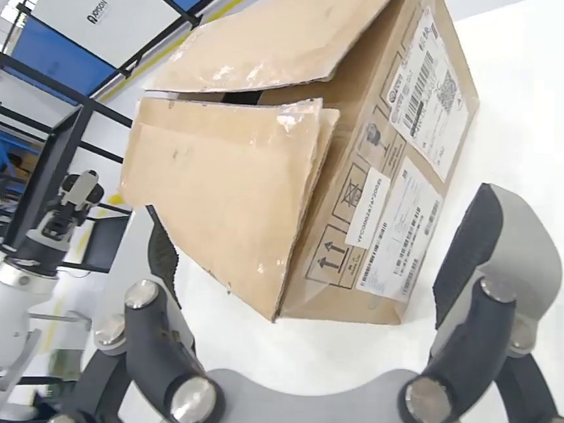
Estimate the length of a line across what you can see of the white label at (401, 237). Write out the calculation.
True size: about 10.2 cm
Edge pixels: (380, 296), (423, 176)
Apparent size = sqrt((423 - 380)^2 + (296 - 176)^2) = 127 px
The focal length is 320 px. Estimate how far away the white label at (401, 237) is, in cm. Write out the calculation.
Depth = focal length * true size / apparent size = 320 * 10.2 / 127 = 25.7 cm
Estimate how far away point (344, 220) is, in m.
0.198
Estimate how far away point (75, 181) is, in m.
0.499
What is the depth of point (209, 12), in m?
2.610
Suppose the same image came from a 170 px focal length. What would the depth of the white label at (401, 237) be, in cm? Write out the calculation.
Depth = focal length * true size / apparent size = 170 * 10.2 / 127 = 13.7 cm
